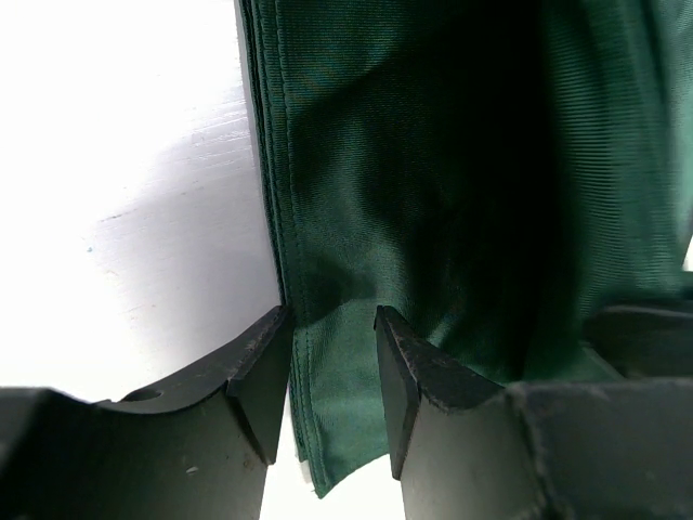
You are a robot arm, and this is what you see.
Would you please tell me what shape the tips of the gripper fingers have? Tapered and angular
How much distance separates the camera from the point at 9,197? Tell me briefly. The camera is 3.9 inches from the point at 9,197.
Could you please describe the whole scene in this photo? A dark green piece of fabric with stitched edges lies on a bright white surface, and part of it is raised or folded on the right. Two dark gripper fingers reach in from the bottom of the view, close to the cloth. The white surface has a few faint scratches and marks.
Where along the depth axis is the point at pixel 325,358, counting from the camera? Tell me briefly. Close to 6.6 inches.
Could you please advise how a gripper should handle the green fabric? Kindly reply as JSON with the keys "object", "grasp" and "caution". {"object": "dark green fabric", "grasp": "pinch a stitched edge or a raised fold between the fingertips", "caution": "lift slowly so the cloth does not slip or bunch up"}
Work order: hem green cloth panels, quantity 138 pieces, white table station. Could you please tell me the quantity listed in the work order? The work order lists a quantity of 138 pieces.
Let me know whether the point at 109,79 is farther from the camera than 9 inches. (yes/no) No.
